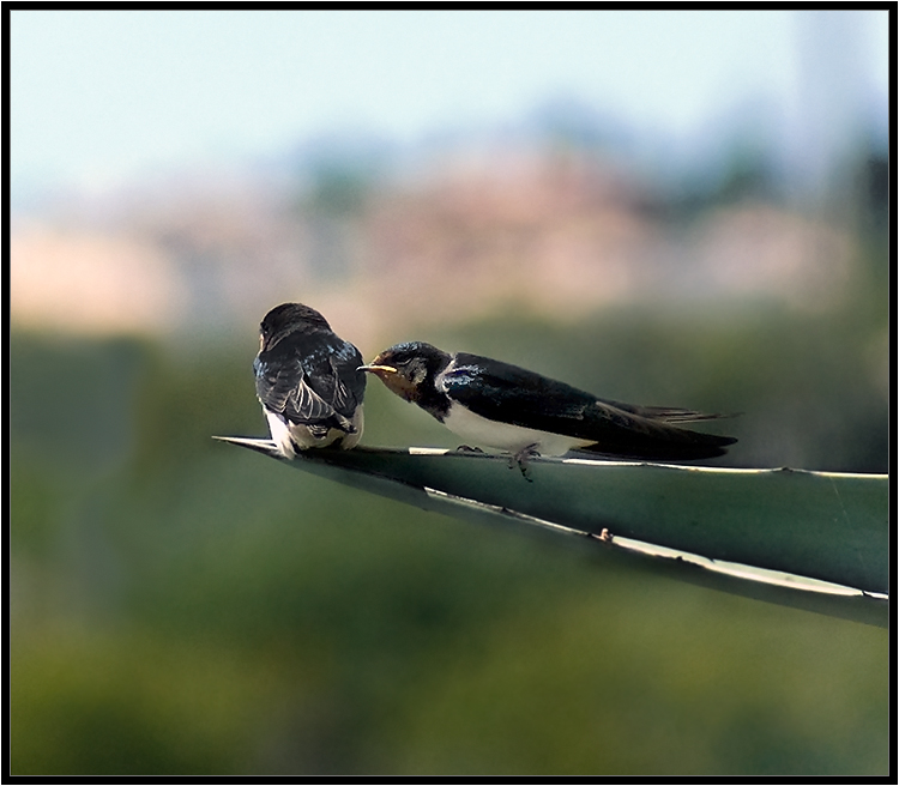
Input: Now find how far the adult swallow with forked tail @ <535, 410> is from the agave leaf @ <662, 514>.
1) 14.8 cm
2) 6.9 cm
Output: 2) 6.9 cm
Input: Where along the depth axis is the agave leaf @ <662, 514>, counting from the camera?
1) 36.0 cm
2) 58.9 cm
3) 22.0 cm
4) 96.3 cm
Output: 2) 58.9 cm
Input: Camera-to-point <154, 521> range?
1) 36.7 cm
2) 116.6 cm
3) 65.4 cm
4) 207.8 cm
Output: 3) 65.4 cm
Input: How far from point <704, 176> is point <890, 655>?
1) 11.4 cm
2) 23.1 cm
3) 5.7 cm
4) 2.8 cm
Output: 2) 23.1 cm
Input: What's the camera depth reading for point <543, 240>?
1) 128.5 cm
2) 253.0 cm
3) 65.2 cm
Output: 3) 65.2 cm
Input: Estimate how far point <543, 240> lies from point <154, 521> in the physical scene.
1) 33.4 cm
2) 14.4 cm
3) 21.9 cm
4) 9.5 cm
Output: 3) 21.9 cm
Input: Need depth of the adult swallow with forked tail @ <535, 410> from the camera.
1) 16.2 cm
2) 60.7 cm
3) 31.4 cm
Output: 2) 60.7 cm
